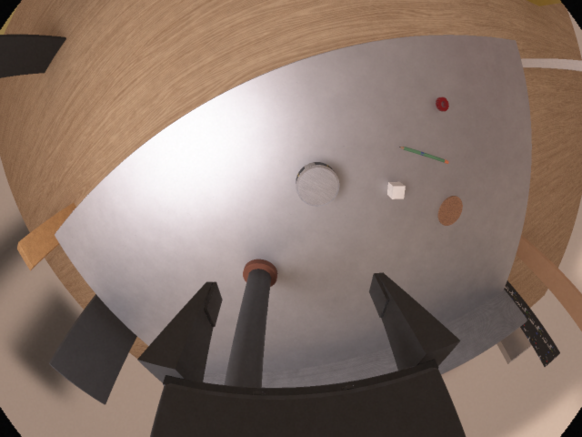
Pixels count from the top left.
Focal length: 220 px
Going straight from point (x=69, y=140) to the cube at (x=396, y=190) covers 94 inches.
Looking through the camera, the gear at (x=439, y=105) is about 13 inches away.
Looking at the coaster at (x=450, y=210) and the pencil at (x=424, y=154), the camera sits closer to the pencil.
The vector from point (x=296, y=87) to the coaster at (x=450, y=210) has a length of 19 inches.
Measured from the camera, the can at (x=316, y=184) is 16 inches away.
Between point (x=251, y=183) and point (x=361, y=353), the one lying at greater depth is point (x=361, y=353).
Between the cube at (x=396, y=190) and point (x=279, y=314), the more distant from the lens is point (x=279, y=314).
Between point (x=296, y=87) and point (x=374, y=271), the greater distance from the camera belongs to point (x=374, y=271).
